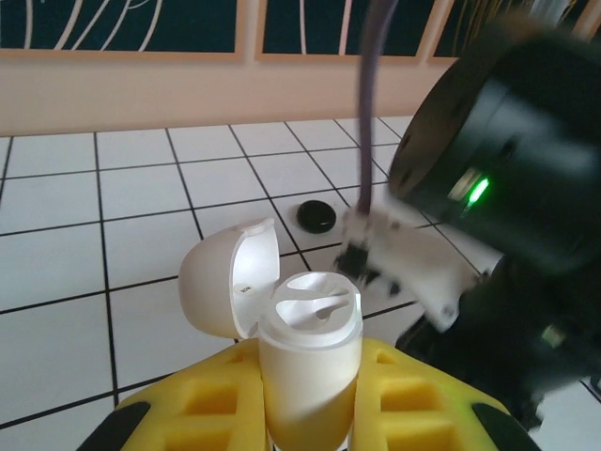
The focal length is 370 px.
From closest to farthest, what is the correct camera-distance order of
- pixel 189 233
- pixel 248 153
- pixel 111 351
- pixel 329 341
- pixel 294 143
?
1. pixel 329 341
2. pixel 111 351
3. pixel 189 233
4. pixel 248 153
5. pixel 294 143

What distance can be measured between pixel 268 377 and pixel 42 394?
28.9 cm

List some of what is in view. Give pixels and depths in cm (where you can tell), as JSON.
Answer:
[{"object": "green light", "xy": [478, 191], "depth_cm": 10.7}, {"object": "case", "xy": [310, 361], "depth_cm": 6.6}, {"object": "lid", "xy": [227, 283]}, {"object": "purple cable", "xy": [371, 94]}]

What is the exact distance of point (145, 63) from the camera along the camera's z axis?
1.678ft

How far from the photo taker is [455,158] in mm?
104

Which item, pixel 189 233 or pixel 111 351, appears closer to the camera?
pixel 111 351

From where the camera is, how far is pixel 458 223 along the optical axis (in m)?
0.115

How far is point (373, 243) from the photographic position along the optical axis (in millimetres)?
203

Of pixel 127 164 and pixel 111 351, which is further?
pixel 127 164

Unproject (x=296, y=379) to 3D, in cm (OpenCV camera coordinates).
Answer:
(0.0, 2.8, 6.8)

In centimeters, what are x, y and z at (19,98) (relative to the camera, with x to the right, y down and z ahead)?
(-36.3, -16.8, 47.7)

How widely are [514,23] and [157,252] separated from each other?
365mm

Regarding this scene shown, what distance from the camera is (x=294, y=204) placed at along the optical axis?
0.488 m

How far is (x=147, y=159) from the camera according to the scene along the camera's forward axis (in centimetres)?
50.8

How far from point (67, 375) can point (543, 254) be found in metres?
0.326

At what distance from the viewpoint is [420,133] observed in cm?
13.4

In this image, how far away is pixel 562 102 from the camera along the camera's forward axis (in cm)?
9.6

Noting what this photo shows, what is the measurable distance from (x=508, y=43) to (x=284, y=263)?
1.082ft
